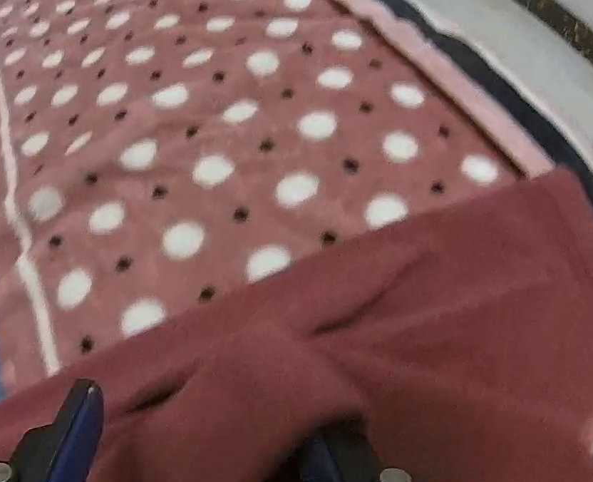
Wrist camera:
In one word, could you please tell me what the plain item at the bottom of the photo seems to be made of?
Fabric
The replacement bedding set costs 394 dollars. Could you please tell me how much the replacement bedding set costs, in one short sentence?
The replacement bedding set costs 394 dollars.
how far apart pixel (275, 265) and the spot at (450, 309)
7.7 centimetres.
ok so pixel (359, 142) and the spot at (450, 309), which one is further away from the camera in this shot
Pixel (359, 142).
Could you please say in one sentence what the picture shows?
A gripper is at the edge of a plain maroon cloth lying on a pink cloth with white and dark spots.
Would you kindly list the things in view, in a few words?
Spotted pink cloth, plain maroon cloth, gripper fingers
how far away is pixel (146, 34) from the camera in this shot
27.9 centimetres.
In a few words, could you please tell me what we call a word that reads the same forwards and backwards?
It is a palindrome
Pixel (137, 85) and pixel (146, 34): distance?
5.9 centimetres.
